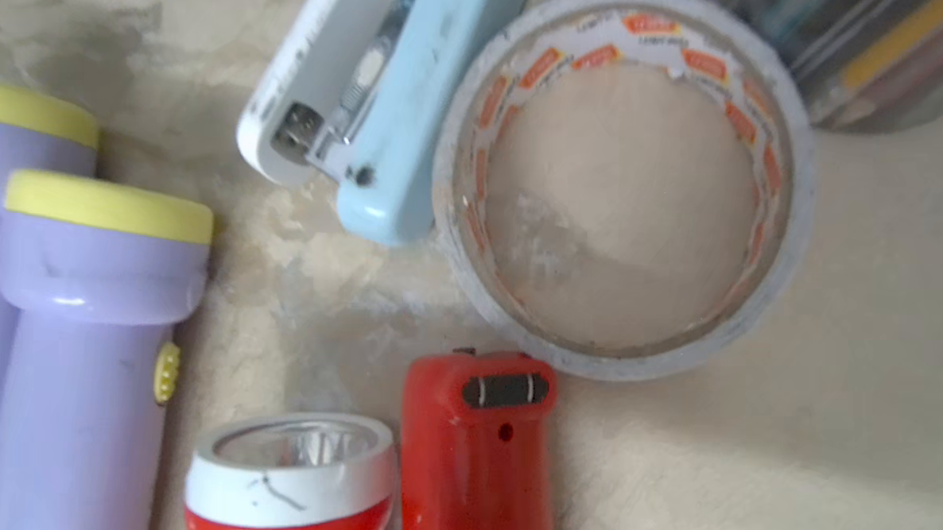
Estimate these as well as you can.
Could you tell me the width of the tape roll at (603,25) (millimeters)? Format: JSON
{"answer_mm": 91}

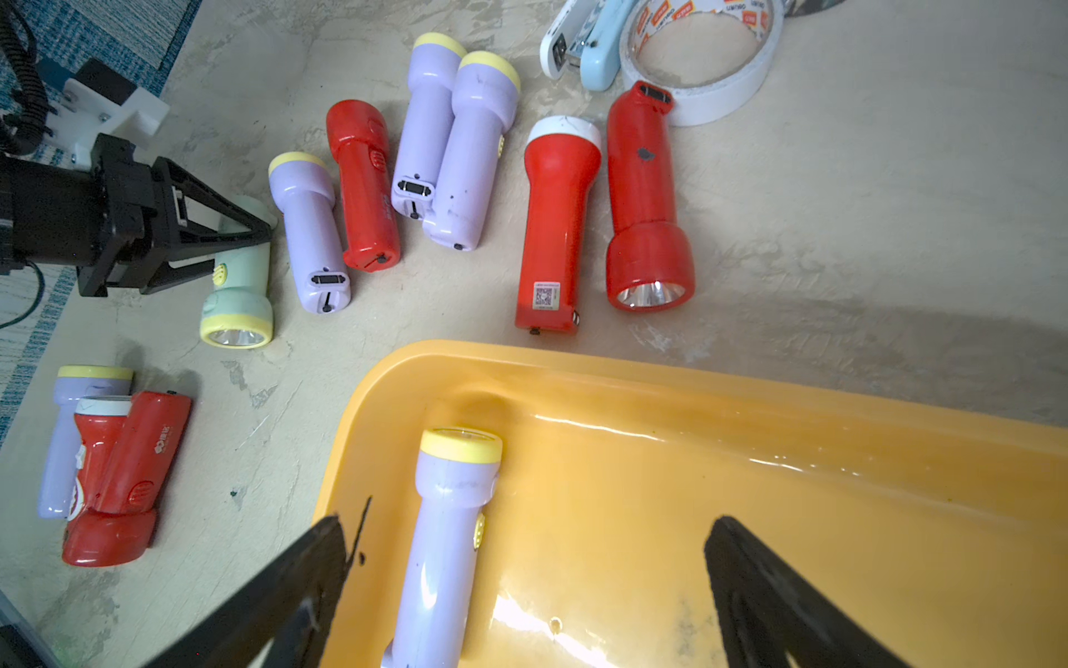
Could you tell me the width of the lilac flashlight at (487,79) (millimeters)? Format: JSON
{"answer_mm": 36}

